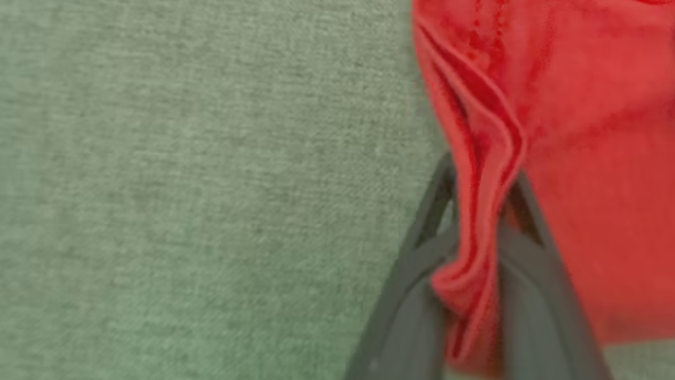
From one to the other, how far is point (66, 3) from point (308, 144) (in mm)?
59

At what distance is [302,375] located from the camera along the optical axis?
0.335ft

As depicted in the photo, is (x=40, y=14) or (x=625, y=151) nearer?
(x=625, y=151)

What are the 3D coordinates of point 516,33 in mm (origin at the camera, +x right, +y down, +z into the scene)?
(35, -31, 100)

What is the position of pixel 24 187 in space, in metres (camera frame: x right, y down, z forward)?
(-0.058, -0.001, 0.117)

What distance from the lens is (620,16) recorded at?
9.8cm

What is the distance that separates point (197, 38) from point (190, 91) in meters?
0.012

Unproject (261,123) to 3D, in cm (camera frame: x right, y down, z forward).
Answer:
(-1.4, -1.3, 11.2)

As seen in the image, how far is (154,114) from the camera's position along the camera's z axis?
11.6cm

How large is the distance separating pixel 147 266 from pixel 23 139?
0.118ft

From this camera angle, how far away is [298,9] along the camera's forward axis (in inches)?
4.55

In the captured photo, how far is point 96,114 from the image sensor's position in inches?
4.61

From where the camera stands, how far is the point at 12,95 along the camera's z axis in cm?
12.1

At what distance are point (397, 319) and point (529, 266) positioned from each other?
0.064ft

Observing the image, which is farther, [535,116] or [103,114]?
[103,114]

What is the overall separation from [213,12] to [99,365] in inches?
2.77

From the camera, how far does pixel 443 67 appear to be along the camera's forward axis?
0.318ft

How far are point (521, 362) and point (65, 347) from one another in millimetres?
84

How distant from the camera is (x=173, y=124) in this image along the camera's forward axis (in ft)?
0.377

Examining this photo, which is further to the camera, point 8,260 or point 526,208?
point 8,260

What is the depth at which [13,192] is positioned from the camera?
0.383 ft
